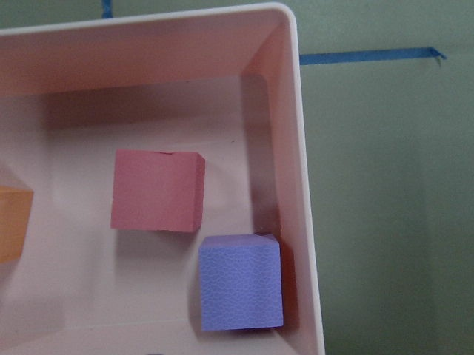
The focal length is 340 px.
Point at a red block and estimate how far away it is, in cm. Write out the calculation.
Location: (158, 185)
Edges: (156, 229), (159, 153)
Size in the image = √((159 − 156)² + (229 − 153)²) = 76 px
Real size ≈ 5.8 cm
Distance = focal length × real size / size in the image = 340 × 5.8 / 76 = 25.9 cm
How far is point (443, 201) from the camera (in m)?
0.320
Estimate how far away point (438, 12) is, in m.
0.328
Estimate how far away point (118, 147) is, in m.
0.323
